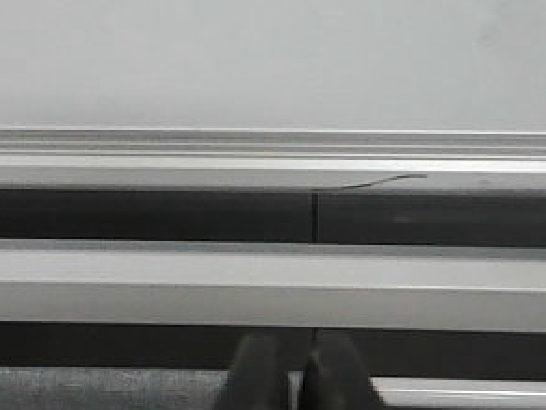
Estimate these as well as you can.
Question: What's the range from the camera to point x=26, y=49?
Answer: 23.9 centimetres

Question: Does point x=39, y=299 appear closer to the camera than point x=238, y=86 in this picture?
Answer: No

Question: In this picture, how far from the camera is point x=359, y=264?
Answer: 28.7 centimetres

